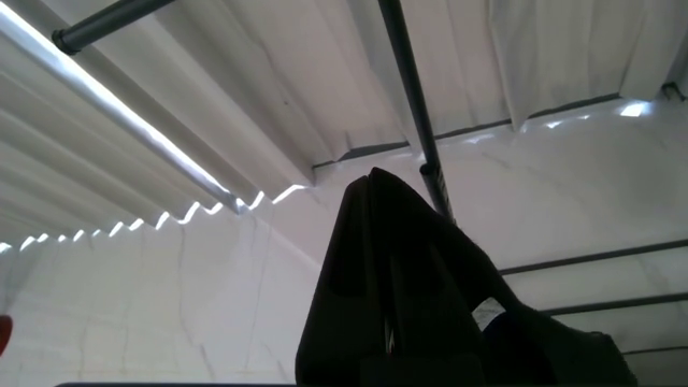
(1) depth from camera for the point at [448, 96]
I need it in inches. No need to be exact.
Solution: 53
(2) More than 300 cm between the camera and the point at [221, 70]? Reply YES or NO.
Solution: NO.
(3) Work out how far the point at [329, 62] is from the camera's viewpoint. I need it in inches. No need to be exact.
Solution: 49
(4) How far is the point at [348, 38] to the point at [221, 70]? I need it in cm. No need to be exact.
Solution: 45
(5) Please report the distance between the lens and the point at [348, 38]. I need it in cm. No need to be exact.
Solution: 113
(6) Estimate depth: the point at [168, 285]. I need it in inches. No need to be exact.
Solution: 66
